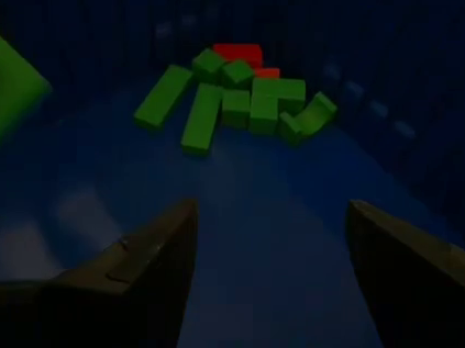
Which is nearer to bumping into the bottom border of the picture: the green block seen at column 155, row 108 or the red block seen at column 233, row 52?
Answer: The green block
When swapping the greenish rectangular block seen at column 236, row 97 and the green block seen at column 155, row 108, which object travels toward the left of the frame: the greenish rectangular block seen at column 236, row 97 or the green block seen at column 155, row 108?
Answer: The greenish rectangular block
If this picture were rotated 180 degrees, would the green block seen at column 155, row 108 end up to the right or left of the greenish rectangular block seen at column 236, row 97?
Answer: Right
